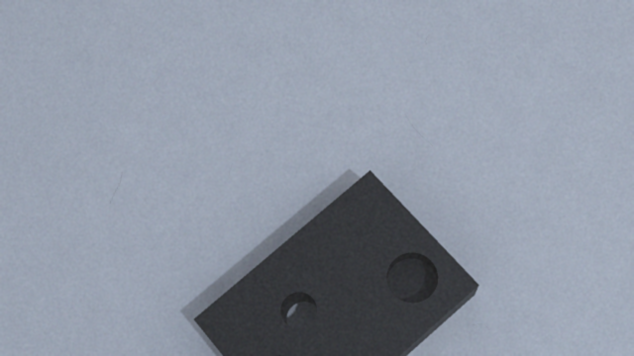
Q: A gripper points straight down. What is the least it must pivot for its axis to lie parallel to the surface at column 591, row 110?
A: 90 deg.
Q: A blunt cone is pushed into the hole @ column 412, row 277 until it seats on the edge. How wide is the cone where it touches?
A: 1 inch.
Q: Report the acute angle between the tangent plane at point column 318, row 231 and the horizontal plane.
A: 0 deg.
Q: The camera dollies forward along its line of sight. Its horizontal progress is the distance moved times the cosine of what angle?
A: 71 deg.
